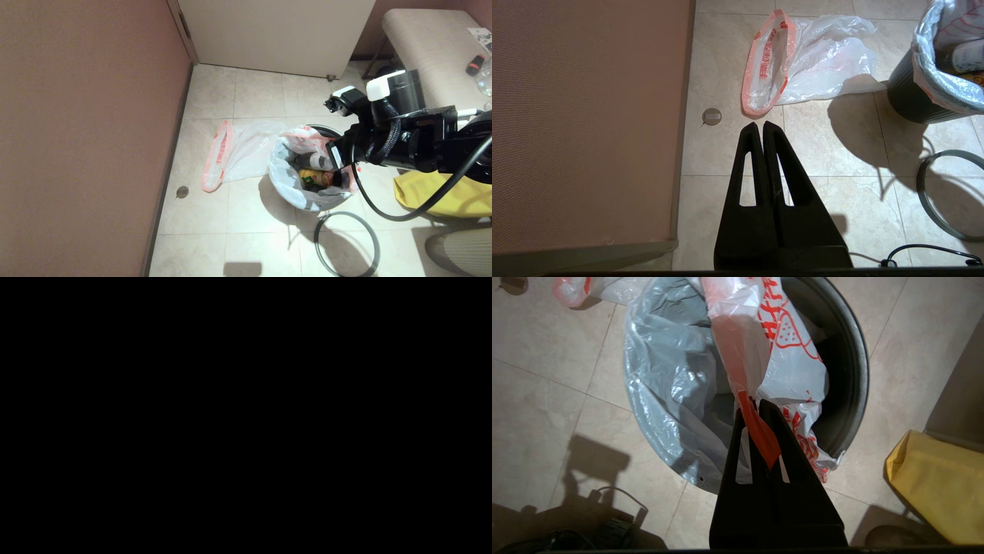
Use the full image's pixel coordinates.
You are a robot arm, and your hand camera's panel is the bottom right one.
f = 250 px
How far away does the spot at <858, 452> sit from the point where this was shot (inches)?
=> approx. 25.5 in
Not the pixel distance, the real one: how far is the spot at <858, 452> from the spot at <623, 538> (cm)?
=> approx. 61.6 cm
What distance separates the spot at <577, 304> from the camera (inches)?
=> approx. 20.8 in
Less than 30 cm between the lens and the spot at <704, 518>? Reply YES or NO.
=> NO
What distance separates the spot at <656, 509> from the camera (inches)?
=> approx. 25.6 in
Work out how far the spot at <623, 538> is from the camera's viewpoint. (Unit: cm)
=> approx. 56.2 cm
